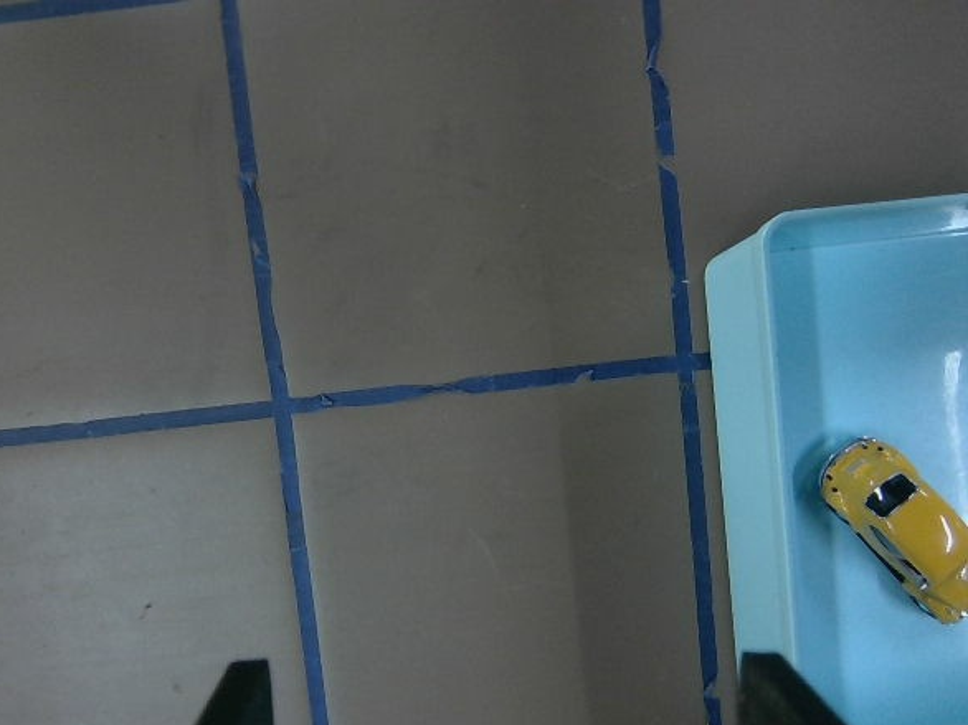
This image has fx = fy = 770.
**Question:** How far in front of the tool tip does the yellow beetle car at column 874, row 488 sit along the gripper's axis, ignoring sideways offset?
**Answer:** 26.2 centimeters.

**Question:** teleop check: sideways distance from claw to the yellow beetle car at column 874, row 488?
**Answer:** Right by 22.5 centimeters.

